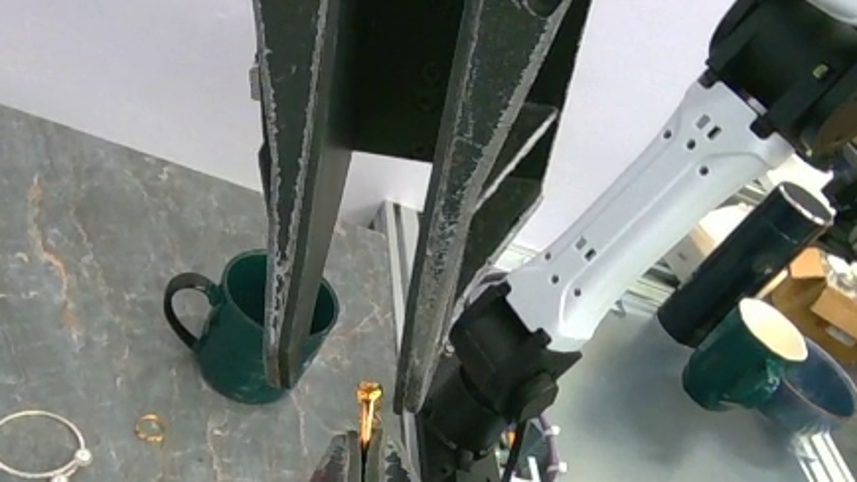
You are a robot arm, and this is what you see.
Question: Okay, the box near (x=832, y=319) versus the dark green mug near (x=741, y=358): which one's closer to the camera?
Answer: The dark green mug.

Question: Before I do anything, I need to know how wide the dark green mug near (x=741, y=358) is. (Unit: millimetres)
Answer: roughly 85mm

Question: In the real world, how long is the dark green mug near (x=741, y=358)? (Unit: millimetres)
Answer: around 127mm

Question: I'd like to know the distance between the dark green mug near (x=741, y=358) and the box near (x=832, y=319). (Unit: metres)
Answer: About 2.447m, straight-line.

